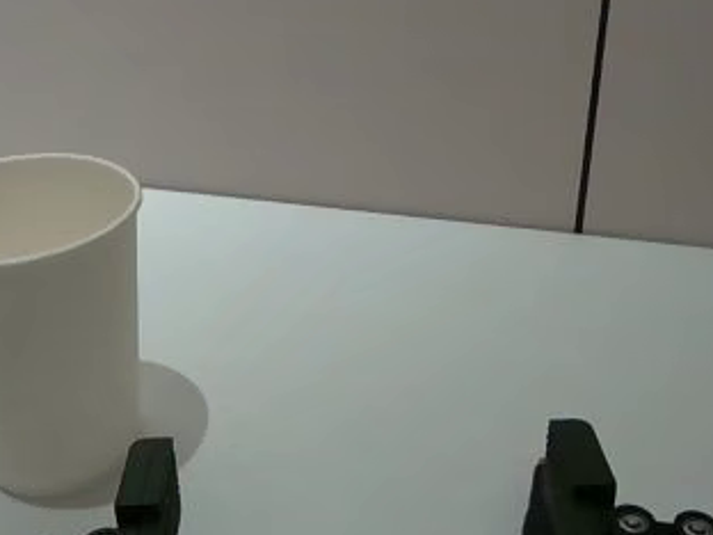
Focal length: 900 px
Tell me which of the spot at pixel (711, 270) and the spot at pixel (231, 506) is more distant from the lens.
spot at pixel (711, 270)
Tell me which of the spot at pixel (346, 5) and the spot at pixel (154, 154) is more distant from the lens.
spot at pixel (154, 154)
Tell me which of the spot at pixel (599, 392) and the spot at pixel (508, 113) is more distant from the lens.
spot at pixel (508, 113)
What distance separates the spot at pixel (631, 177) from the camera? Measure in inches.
20.0
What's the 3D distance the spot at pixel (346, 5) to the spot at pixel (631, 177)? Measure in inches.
7.4
